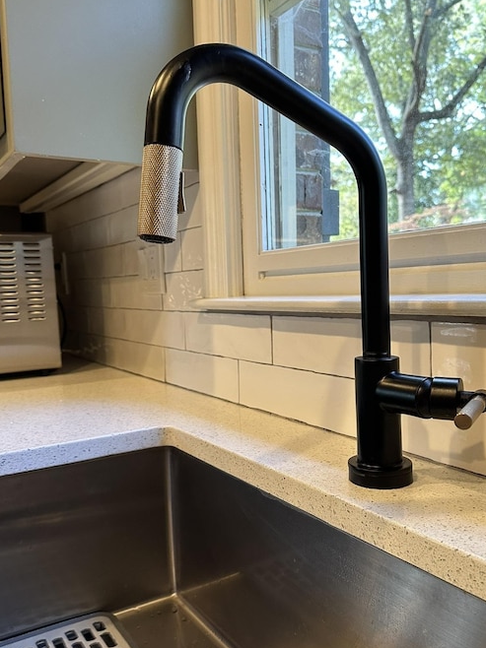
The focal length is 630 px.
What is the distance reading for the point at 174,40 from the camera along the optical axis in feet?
3.72

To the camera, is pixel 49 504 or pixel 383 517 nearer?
pixel 383 517

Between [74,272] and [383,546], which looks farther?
[74,272]

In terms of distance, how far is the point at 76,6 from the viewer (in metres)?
1.04

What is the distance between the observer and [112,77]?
1.08m

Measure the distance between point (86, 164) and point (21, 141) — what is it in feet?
1.18

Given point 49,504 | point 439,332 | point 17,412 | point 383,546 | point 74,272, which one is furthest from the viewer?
point 74,272

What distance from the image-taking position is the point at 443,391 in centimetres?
54

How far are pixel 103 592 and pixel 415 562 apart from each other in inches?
23.6

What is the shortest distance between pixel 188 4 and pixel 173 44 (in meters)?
0.08

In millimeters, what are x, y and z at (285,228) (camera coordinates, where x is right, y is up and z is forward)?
(72, 159, 1063)

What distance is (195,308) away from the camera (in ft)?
3.75

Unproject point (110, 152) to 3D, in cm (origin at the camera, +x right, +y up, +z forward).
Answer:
(-22, 29, 108)

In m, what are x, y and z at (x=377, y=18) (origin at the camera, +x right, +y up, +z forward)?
(0.19, 0.42, 0.89)

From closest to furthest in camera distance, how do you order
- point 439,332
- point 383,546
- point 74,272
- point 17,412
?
point 383,546, point 439,332, point 17,412, point 74,272

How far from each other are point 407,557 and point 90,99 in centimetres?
87

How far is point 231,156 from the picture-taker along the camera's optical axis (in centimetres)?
111

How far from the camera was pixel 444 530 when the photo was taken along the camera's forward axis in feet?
1.68

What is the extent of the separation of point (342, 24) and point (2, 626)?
0.99 m

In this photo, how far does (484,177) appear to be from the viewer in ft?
2.38

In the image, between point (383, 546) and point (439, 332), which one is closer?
point (383, 546)

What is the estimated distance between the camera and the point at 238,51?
0.57 metres

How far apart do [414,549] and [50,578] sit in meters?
0.61
